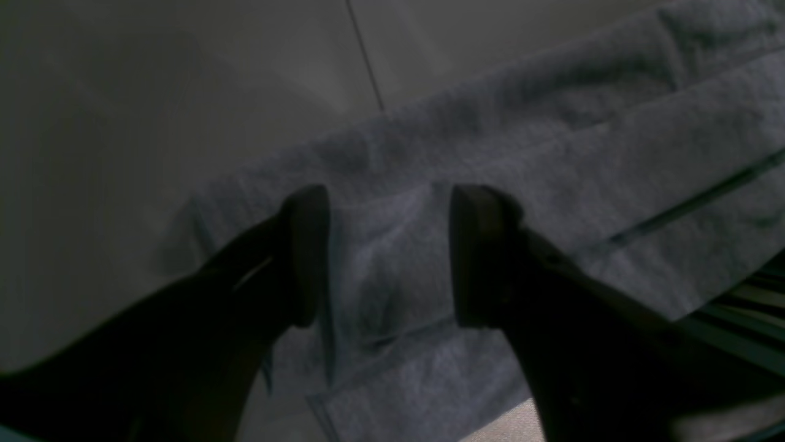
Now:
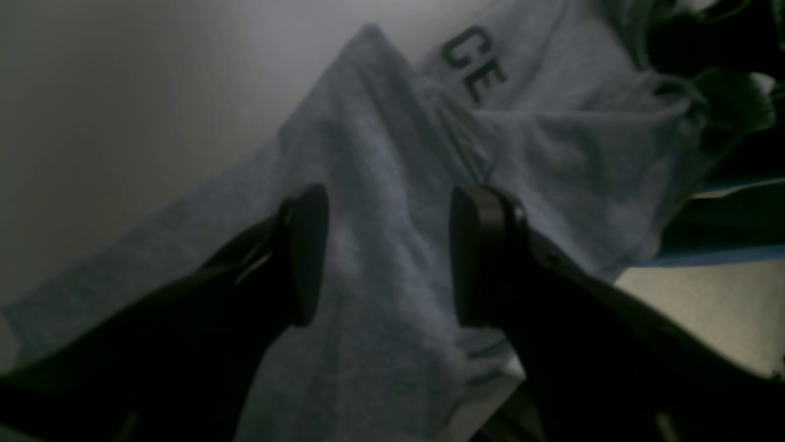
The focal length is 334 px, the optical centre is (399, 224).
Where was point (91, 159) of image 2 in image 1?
out of view
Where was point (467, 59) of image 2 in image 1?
out of view
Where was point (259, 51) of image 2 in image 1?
out of view
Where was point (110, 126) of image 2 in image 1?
out of view
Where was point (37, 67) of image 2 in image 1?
out of view
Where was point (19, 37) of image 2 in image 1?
out of view
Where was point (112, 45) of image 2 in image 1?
out of view
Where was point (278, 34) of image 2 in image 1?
out of view
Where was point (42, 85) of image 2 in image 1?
out of view
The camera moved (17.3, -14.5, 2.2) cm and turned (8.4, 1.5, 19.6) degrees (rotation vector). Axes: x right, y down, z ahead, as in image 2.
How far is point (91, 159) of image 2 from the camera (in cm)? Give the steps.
Same point in image 1: out of view, so can't triangulate
Estimated depth ≈ 17.0 cm
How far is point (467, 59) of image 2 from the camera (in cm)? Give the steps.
Same point in image 1: out of view, so can't triangulate
Estimated depth ≈ 21.7 cm
